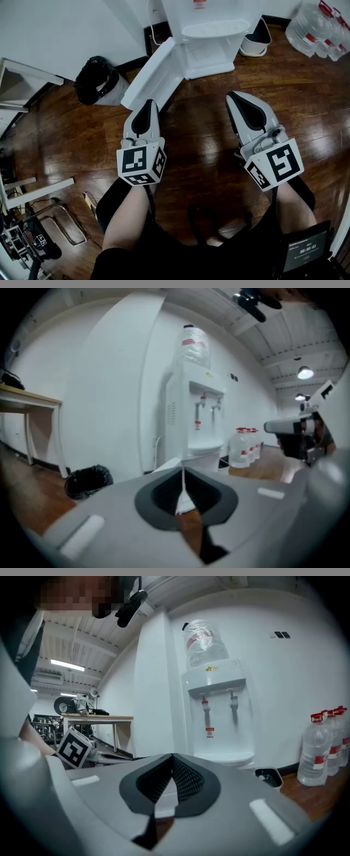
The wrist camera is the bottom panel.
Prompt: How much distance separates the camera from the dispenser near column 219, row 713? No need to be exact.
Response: 311 mm.

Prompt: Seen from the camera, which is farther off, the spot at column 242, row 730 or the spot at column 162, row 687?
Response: The spot at column 162, row 687.

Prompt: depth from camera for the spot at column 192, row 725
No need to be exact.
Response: 339 mm.

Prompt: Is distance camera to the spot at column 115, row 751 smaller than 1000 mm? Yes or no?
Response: No.

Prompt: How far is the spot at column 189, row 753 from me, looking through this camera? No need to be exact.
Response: 331 mm.

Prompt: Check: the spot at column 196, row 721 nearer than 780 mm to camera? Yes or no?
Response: Yes.

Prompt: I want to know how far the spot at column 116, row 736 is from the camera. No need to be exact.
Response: 1710 mm.

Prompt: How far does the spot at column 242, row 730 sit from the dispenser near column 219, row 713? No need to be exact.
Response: 113 mm.

